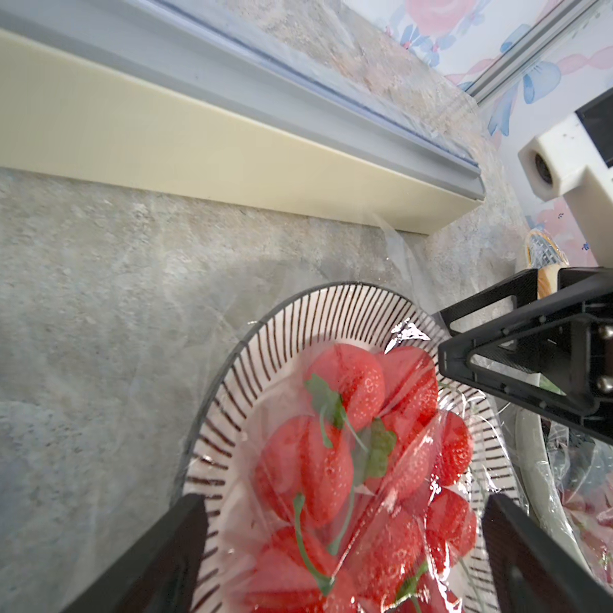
Is the wrap at <394, 467> rightward of where the gripper currently is? Return a boolean. True
Please report the distance between the fingertips and the strawberries at <331, 451>. ~3.9 cm.
Let me know the depth of the wrap at <394, 467>. ~14.8 cm.
